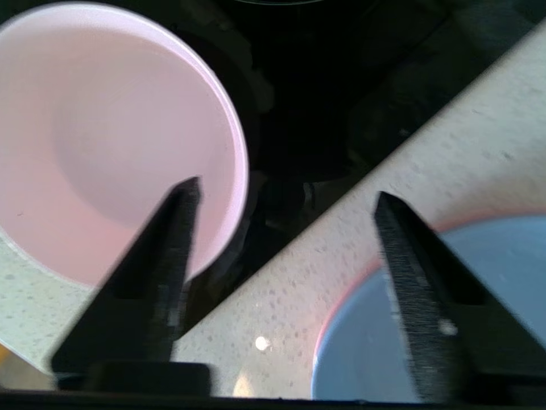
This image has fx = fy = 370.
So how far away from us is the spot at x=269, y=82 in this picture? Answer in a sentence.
It's 189 mm away.
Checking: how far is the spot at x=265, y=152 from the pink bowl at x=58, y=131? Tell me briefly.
107 mm or so.
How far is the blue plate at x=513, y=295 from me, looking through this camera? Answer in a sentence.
That's 234 mm.
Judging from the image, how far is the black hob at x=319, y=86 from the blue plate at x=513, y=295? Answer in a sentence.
They're about 176 mm apart.
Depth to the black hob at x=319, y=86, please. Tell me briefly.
About 191 mm.
